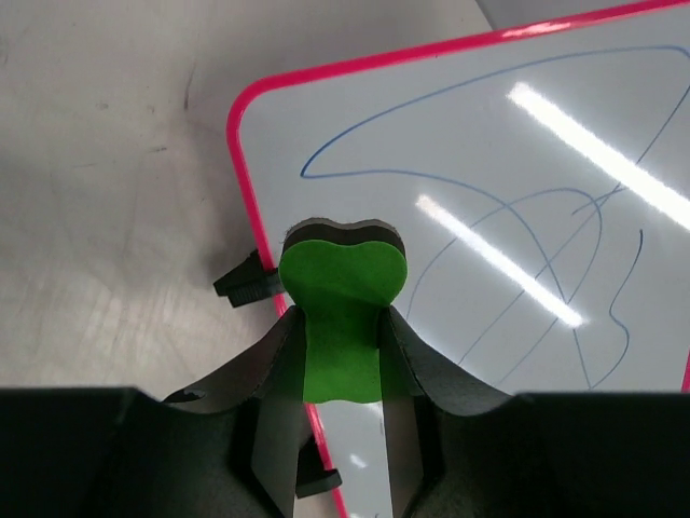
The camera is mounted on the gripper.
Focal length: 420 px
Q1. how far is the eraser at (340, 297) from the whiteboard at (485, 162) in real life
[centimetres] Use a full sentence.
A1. Measured point to point, the whiteboard at (485, 162) and the eraser at (340, 297) are 13.5 centimetres apart.

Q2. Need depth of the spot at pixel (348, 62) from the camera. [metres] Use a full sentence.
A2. The range from the camera to the spot at pixel (348, 62) is 0.196 metres.

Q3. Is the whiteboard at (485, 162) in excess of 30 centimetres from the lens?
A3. No

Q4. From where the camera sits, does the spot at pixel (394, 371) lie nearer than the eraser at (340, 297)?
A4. Yes

